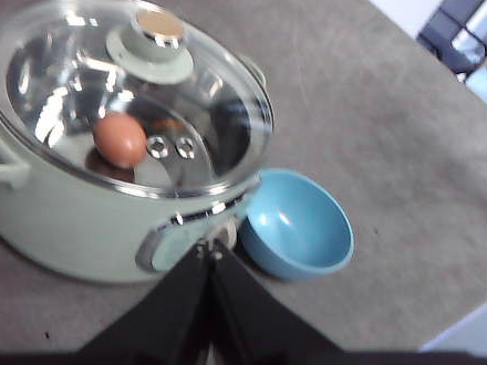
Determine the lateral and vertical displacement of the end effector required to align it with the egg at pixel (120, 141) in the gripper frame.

Move the gripper 7.8 centimeters left and 7.2 centimeters down.

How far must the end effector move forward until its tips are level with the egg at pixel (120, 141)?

30.3 centimeters ahead.

